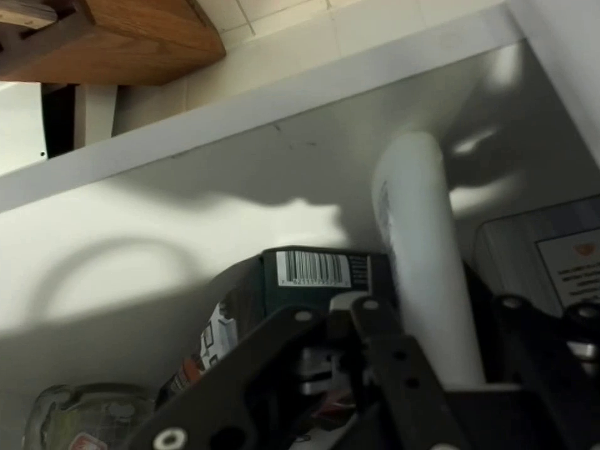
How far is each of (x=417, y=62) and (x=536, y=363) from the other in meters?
0.094

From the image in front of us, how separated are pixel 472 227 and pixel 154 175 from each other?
0.488ft

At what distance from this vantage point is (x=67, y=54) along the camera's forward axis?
419 mm

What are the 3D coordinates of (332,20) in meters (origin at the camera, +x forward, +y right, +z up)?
(0.632, 0.046, 0.282)

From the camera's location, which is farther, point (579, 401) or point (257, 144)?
point (257, 144)

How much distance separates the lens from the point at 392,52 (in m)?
0.146

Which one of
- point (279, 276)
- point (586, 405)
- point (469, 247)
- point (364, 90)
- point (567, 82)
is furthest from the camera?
point (469, 247)

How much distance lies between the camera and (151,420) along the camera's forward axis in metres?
0.089

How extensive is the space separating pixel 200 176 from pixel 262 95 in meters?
0.037

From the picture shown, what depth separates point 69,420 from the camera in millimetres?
326

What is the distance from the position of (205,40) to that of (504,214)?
50.2 centimetres

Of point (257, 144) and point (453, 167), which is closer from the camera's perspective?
point (257, 144)

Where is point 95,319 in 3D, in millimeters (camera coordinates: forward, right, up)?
(264, -113, -52)

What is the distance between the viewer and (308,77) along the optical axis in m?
0.153

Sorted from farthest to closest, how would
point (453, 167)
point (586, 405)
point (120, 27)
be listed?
point (120, 27) → point (453, 167) → point (586, 405)

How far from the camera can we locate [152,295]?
246 mm

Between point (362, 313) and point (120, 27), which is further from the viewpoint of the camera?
point (120, 27)

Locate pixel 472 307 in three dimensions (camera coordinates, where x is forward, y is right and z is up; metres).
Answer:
(0.139, 0.054, -0.026)

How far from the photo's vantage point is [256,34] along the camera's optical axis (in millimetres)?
661

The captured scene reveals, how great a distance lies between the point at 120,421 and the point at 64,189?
9.56 inches

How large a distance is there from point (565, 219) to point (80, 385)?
343mm

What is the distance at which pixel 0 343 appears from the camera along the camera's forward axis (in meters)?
0.277

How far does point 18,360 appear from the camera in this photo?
30.3cm
